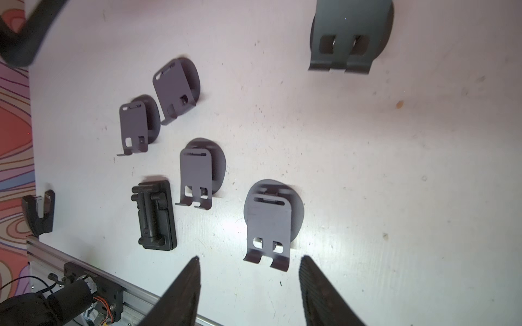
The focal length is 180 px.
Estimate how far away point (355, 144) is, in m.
0.216
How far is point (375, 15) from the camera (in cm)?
15.6
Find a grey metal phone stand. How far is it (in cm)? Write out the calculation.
Position in the image: (274, 207)
Edge pixels: (259, 261), (281, 183)
Span in the image = sqrt((281 - 259)^2 + (261 - 183)^2) = 81 px
Real span: about 10.5 cm
Depth = focal length * real span / span in the image = 180 * 10.5 / 81 = 23.3 cm
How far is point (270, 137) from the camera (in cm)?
25.3
